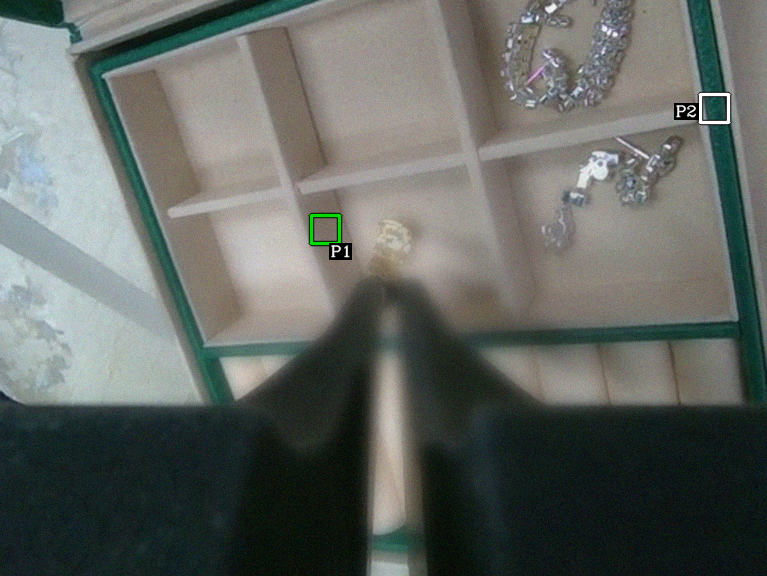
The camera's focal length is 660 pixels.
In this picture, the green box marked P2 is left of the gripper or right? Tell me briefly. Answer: Right, judging by the image.
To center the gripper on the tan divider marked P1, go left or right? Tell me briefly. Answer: Hmm, left.
